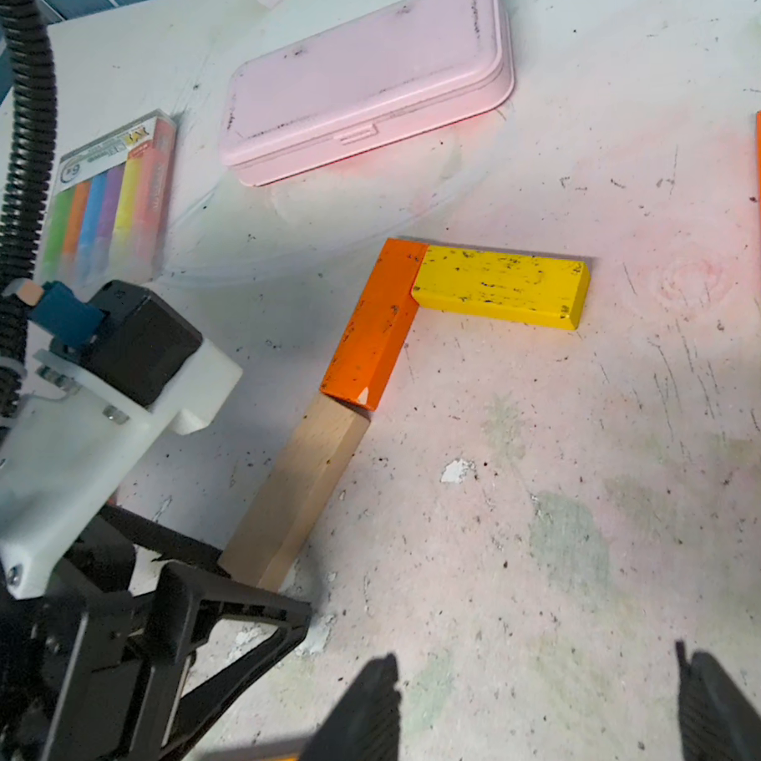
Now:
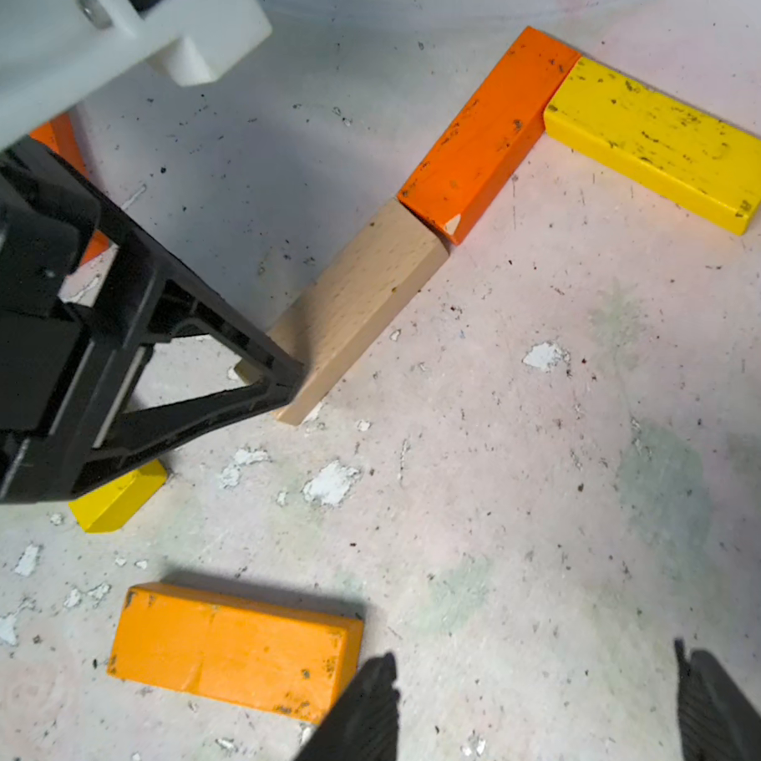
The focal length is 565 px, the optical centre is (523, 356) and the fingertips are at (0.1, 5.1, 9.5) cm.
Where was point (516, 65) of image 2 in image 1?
[385, 267]
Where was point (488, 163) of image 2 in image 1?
[379, 343]
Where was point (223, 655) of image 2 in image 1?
out of view
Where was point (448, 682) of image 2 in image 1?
out of view
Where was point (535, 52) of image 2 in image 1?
[396, 253]
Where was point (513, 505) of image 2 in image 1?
[457, 598]
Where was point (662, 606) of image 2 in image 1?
[589, 639]
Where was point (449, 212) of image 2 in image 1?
[359, 388]
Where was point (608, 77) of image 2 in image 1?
[450, 253]
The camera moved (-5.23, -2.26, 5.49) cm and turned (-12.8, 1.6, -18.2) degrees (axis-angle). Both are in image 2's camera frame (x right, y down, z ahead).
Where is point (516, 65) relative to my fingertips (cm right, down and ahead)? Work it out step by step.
Same point in image 1: (385, 267)
Lens distortion: small
Corrected for the turn = (385, 267) rotated by (12.8, -1.6, 18.2) degrees = (416, 86)
Parallax in x = 416 - 516 = -100 px
Pixels from centre = 416 - 523 = -107 px
Depth = (focal length × move right - pixels from centre × move ahead) / parallax = (565 × (-5.23) - (-107) × 5.49) / (-100) = (-2954.95 - (-587.43)) / (-100) = -2367.52 / (-100) = 23.7 cm
Right of the camera ≈ -0.3 cm
Down from the camera ≈ -11.4 cm
From the fingertips = (right, down, depth) - fingertips = (-0.3, -11.4, 23.7) - (0.1, 5.1, 9.5) = (-0.4, -16.5, 14.2) cm
Between the fingers? no
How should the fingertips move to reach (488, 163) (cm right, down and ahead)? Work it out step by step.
Same point in image 1: (379, 343)
Lens distortion: small
Corrected for the turn = (379, 343) rotated by (12.8, -1.6, 18.2) degrees = (389, 166)
Parallax in x = 389 - 488 = -99 px
Pixels from centre = 389 - 523 = -134 px
Depth = (focal length × move right - pixels from centre × move ahead) / parallax = (565 × (-5.23) - (-134) × 5.49) / (-99) = (-2954.95 - (-735.66)) / (-99) = -2219.29 / (-99) = 22.4 cm
Right of the camera ≈ -1.4 cm
Down from the camera ≈ -7.1 cm
From the fingertips = (right, down, depth) - fingertips = (-1.4, -7.1, 22.4) - (0.1, 5.1, 9.5) = (-1.5, -12.2, 12.9) cm
Between the fingers? no
